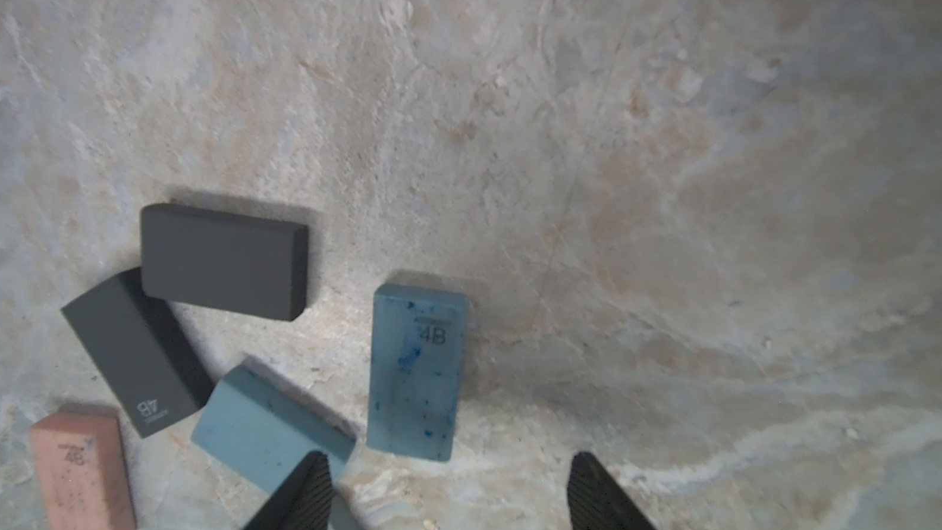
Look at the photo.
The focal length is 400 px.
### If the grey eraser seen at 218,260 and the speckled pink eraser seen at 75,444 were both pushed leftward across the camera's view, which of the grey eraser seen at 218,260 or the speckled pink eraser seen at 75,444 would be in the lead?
The speckled pink eraser

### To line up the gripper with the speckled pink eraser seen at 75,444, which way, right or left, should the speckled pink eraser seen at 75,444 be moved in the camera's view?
Right

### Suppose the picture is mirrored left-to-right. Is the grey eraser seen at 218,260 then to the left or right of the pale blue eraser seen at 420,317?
Right

